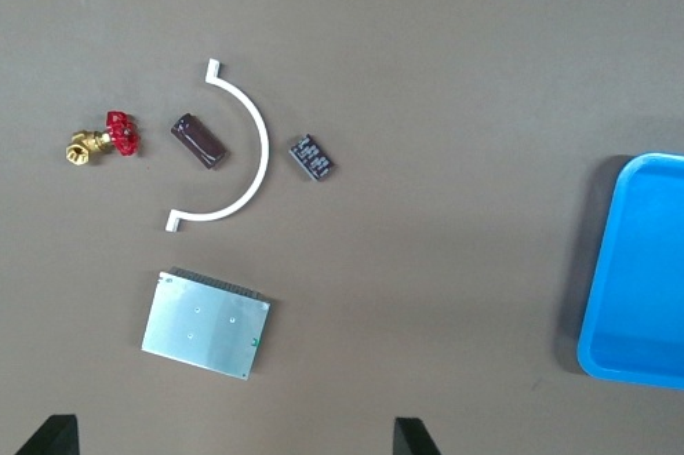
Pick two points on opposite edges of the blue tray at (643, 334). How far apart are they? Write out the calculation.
Actual size ≈ 26.4 cm
Edge pixels: (641, 156), (641, 383)
Size in pixels = 383 - 156 = 227 px
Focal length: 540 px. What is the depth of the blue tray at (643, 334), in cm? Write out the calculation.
Distance = focal length × actual size / size in pixels = 540 × 26.4 / 227 = 62.8 cm
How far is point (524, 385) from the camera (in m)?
0.654
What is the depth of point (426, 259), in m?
0.631
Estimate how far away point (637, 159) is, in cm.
57.0
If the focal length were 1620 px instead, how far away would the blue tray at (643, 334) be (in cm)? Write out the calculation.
Distance = focal length × actual size / size in pixels = 1620 × 26.4 / 227 = 188.4 cm
